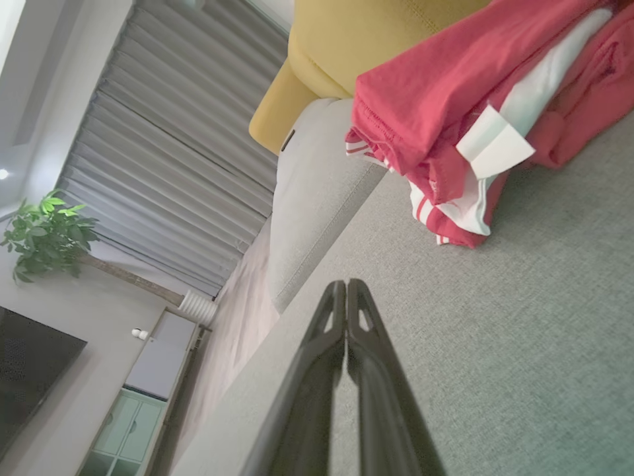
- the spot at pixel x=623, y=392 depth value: 102 mm
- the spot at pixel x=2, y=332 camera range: 2352 mm
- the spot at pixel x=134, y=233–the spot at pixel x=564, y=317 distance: 4503 mm
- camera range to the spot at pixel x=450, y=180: 181 mm
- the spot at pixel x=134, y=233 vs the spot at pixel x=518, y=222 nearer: the spot at pixel x=518, y=222
